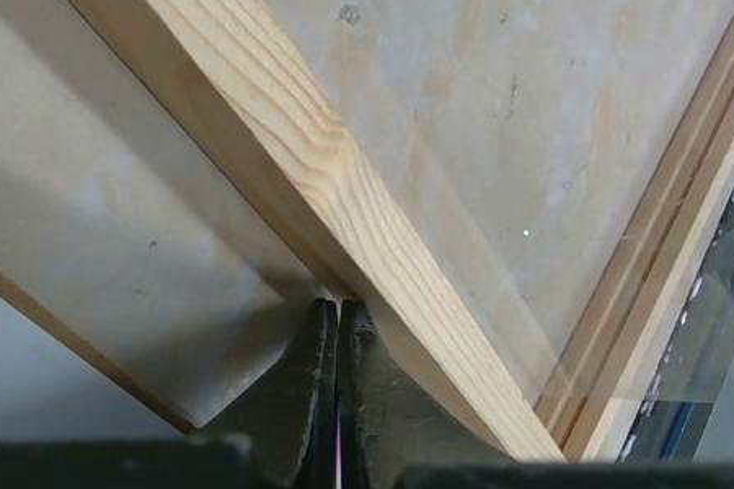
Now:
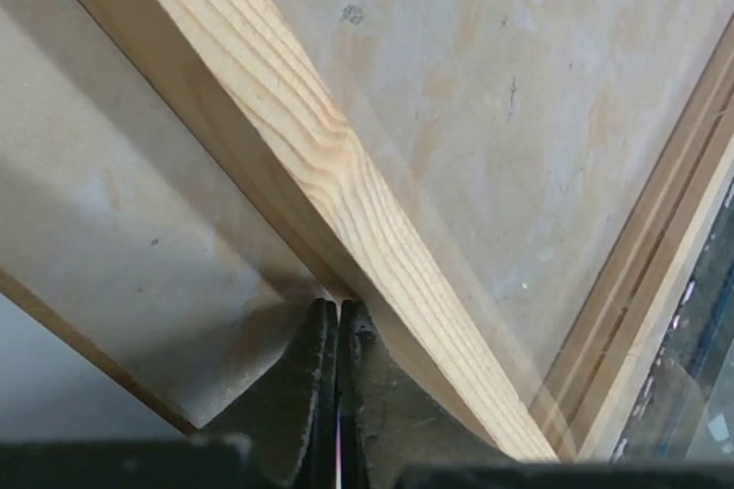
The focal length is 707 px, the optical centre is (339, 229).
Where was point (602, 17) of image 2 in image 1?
[603, 13]
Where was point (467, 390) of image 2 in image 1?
[469, 388]
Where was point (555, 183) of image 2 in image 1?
[557, 180]
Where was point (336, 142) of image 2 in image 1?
[332, 142]
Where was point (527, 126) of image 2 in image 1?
[528, 123]
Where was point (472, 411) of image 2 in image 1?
[474, 410]
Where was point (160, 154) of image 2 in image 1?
[157, 156]
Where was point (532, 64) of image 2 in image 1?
[532, 61]
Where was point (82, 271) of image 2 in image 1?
[80, 273]
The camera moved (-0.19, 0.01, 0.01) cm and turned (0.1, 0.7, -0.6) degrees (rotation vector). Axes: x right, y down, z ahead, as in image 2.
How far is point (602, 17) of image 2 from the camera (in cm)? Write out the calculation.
Same point in image 1: (603, 13)
Lens distortion: small
Corrected for the turn = (603, 13) rotated by (-0.1, -0.7, 0.6) degrees = (595, 18)
Shift in x = 595 - 602 = -7 px, too small to triangulate
Depth ~ 22.3 cm
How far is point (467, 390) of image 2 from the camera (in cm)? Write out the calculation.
Same point in image 1: (469, 388)
Lens distortion: small
Corrected for the turn = (469, 388) rotated by (-0.1, -0.7, 0.6) degrees = (458, 390)
Shift in x = 458 - 467 = -9 px, too small to triangulate
Depth ~ 16.9 cm
